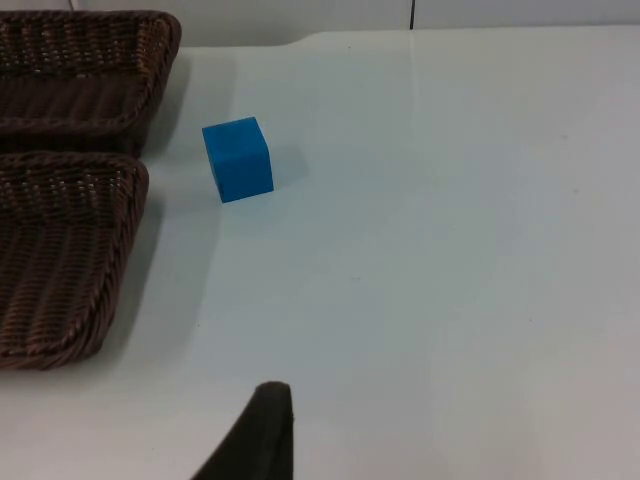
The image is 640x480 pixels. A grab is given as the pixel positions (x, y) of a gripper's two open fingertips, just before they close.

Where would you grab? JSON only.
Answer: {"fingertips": [[200, 175], [276, 156]]}

